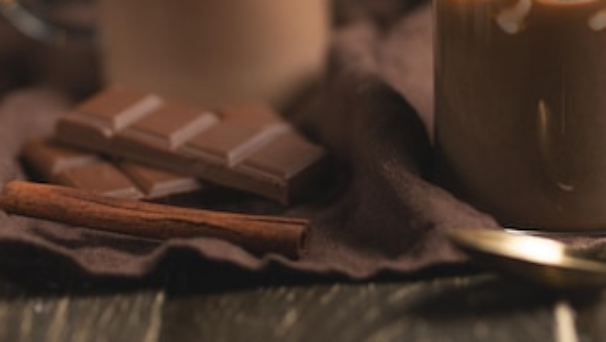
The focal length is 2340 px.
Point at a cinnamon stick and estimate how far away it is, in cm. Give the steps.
Position in the image: (155, 218)
Edges: (0, 195), (306, 240)
Size in pixels = √((306 - 0)² + (240 - 195)²) = 309 px
True size ≈ 8.7 cm
Distance = focal length × true size / size in pixels = 2340 × 8.7 / 309 = 65.9 cm
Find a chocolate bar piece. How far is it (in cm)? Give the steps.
Position in the image: (199, 142)
Edges: (63, 114), (325, 169)
Size in pixels = √((325 - 63)² + (169 - 114)²) = 268 px
True size ≈ 8.0 cm
Distance = focal length × true size / size in pixels = 2340 × 8.0 / 268 = 69.9 cm
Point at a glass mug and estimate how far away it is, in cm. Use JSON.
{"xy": [580, 21], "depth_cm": 63.5}
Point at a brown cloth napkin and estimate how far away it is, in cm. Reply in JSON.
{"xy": [391, 167], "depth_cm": 66.5}
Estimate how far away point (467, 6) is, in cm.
64.7
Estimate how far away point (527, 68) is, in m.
0.639
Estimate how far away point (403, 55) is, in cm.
75.8
